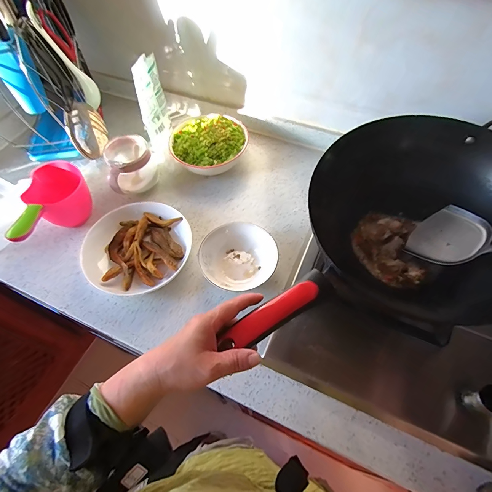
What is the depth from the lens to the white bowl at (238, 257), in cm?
54.6
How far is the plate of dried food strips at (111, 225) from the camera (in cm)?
56.9
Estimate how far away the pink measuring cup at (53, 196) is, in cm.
58.2
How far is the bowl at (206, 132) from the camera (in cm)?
68.5
